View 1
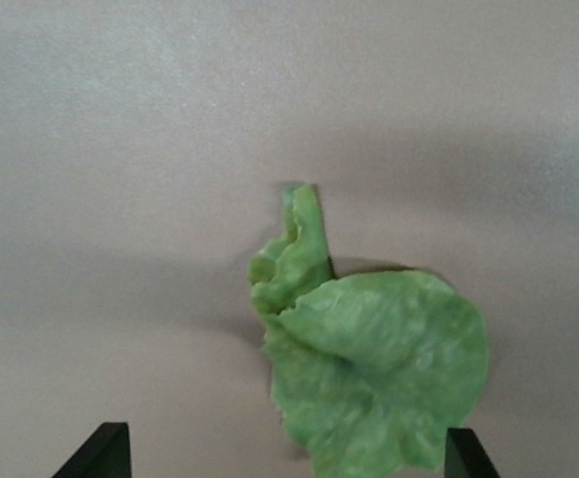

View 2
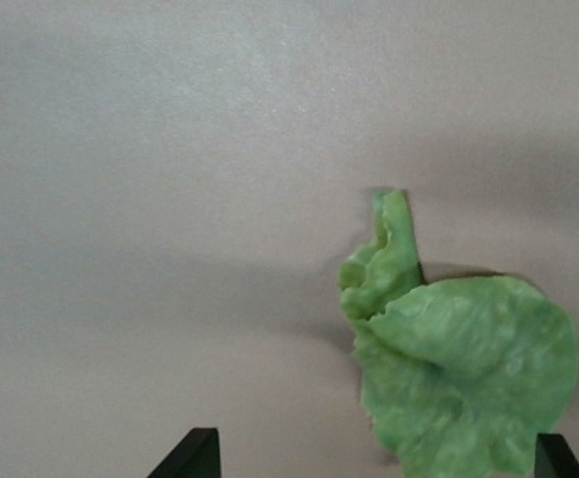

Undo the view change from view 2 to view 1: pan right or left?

left

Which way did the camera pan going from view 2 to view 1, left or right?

right

